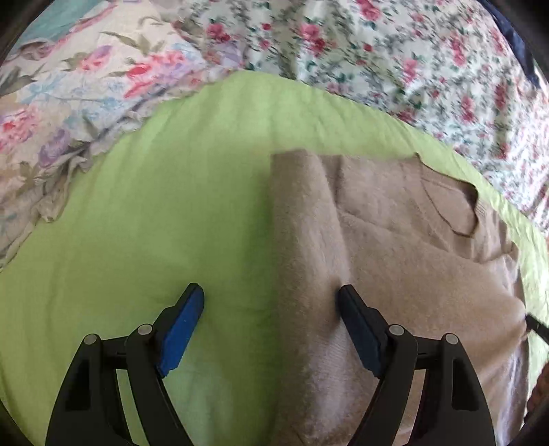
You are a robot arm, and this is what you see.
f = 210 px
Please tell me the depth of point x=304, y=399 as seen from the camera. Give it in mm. 79 millimeters.
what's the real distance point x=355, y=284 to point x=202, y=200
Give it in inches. 4.6 inches.
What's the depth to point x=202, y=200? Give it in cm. 14.1 centimeters.
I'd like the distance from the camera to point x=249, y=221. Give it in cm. 13.9 centimeters.
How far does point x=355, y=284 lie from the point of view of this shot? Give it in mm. 122 millimeters.
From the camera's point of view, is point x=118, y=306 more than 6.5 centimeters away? Yep.
